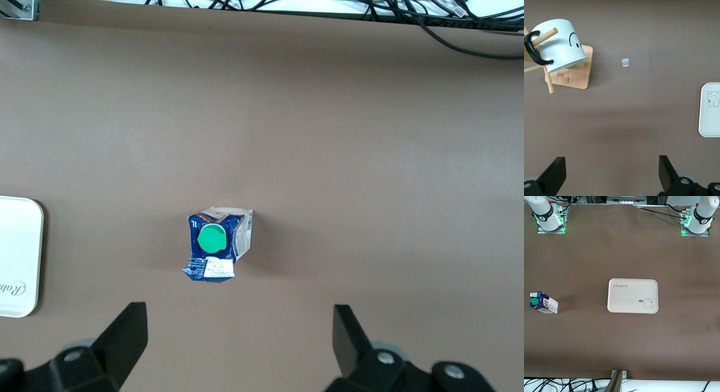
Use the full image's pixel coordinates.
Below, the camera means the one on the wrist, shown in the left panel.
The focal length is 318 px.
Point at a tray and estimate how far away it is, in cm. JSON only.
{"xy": [16, 256], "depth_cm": 57.4}
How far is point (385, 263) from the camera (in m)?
0.557
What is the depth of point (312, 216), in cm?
56.0
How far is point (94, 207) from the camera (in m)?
0.575
